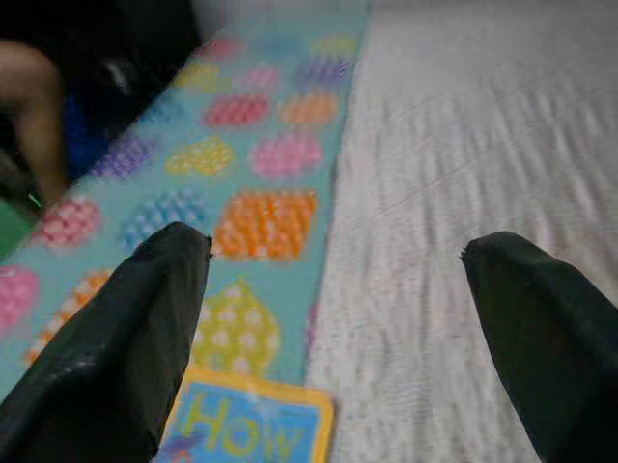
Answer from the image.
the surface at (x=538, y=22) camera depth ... 94 cm
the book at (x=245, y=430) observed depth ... 34 cm
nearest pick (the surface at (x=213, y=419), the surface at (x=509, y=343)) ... the surface at (x=509, y=343)
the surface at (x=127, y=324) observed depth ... 6 cm
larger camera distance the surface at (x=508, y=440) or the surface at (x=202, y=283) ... the surface at (x=508, y=440)
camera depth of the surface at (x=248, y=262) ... 49 cm
